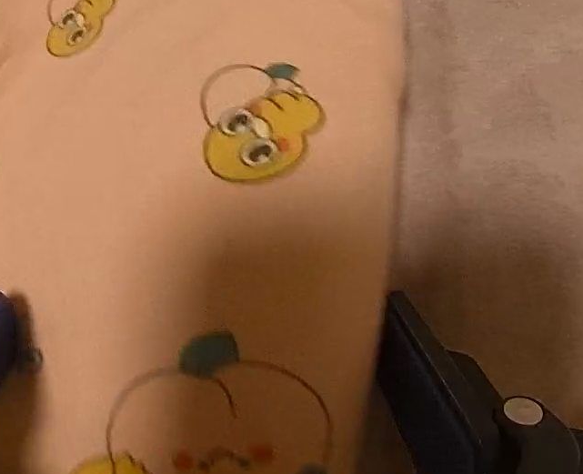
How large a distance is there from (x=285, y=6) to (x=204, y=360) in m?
0.07

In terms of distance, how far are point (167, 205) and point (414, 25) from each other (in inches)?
3.18

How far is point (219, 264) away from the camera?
3.71 inches

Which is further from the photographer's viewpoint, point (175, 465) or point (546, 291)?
point (546, 291)

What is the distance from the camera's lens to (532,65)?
12.6cm

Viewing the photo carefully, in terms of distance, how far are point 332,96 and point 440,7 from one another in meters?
0.06

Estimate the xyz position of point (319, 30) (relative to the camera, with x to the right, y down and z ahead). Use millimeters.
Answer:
(7, -41, 109)

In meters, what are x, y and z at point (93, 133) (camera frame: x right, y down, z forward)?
(-0.042, -0.022, 0.112)

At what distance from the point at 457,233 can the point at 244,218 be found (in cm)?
5.0

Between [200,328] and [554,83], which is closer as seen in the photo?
[200,328]

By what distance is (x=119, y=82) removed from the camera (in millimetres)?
116

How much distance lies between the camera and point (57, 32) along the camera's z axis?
129 mm

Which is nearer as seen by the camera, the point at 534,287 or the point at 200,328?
the point at 200,328

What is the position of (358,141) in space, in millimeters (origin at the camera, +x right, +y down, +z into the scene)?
(13, -17, 102)

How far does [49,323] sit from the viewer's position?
98 millimetres

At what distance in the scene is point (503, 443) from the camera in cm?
7.6

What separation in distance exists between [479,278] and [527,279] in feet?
0.04

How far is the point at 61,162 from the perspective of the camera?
11.2 cm

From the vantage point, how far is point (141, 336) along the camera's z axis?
0.300ft

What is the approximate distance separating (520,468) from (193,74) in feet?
0.31

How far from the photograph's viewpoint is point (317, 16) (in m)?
0.11
